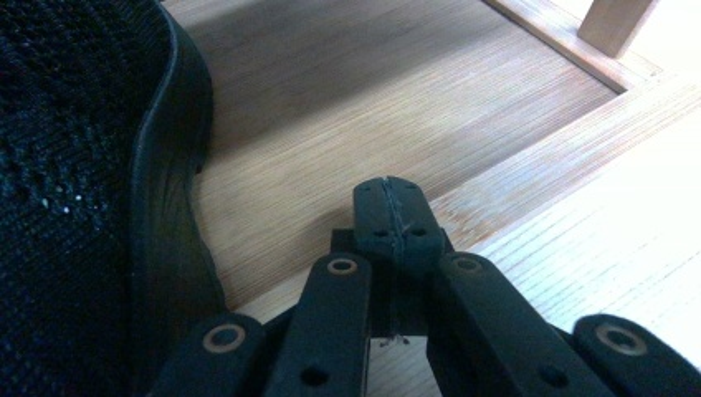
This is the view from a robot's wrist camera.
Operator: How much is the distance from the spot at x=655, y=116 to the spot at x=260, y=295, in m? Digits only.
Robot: 0.154
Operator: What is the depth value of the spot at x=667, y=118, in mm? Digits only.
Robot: 130
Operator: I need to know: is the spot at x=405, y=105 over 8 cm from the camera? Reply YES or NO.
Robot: YES
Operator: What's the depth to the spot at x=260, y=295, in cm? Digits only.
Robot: 11.3
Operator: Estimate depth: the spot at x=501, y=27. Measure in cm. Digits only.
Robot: 16.6
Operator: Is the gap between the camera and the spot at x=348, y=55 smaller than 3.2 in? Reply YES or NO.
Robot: NO
